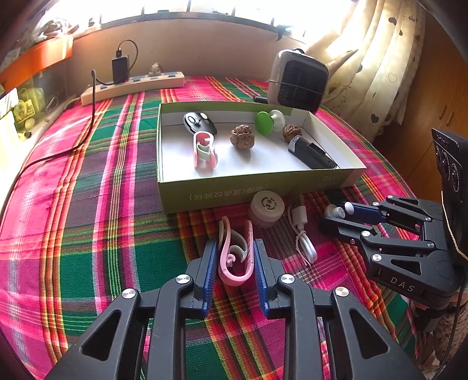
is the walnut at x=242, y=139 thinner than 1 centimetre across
no
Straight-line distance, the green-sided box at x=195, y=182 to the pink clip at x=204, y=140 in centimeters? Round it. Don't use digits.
nine centimetres
